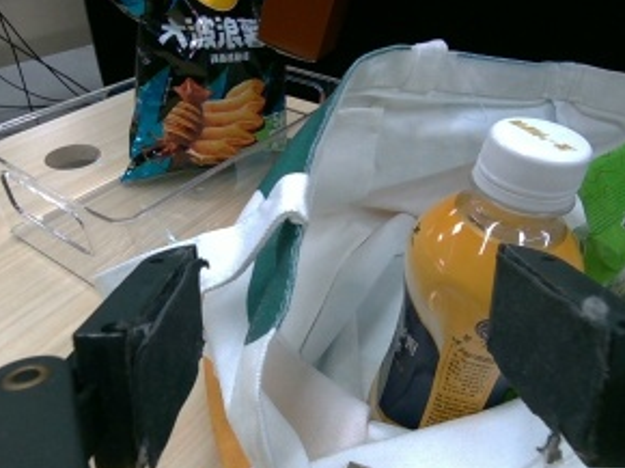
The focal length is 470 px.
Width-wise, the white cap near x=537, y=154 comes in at 29 mm.
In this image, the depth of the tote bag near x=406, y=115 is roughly 299 mm.
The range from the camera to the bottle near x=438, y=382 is 181 mm.
